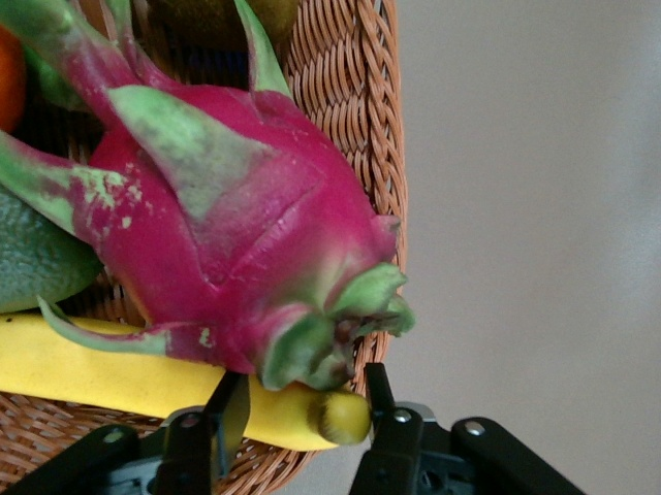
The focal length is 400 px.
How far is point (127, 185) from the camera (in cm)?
12.1
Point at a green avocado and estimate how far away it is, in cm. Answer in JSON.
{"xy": [44, 262], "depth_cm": 15.2}
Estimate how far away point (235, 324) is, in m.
0.120
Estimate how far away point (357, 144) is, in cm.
17.7
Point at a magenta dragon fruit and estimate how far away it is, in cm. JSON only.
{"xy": [242, 234], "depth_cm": 11.4}
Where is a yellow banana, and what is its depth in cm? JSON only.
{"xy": [42, 365], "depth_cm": 16.5}
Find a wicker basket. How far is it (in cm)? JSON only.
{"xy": [338, 57], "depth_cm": 17.9}
